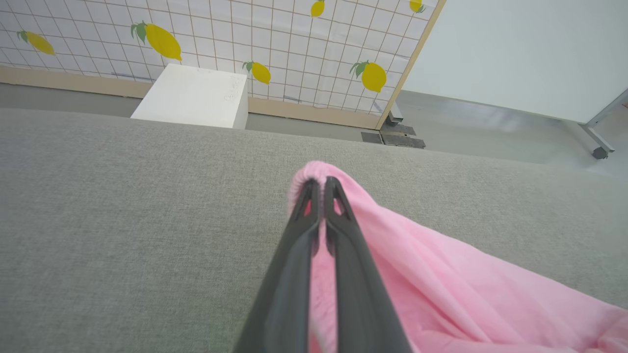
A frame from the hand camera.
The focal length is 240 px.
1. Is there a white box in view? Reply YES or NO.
YES.
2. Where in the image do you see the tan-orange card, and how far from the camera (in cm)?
Not found.
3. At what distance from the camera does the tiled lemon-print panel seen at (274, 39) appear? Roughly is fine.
63 cm.
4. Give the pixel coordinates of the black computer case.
No black computer case in this image.
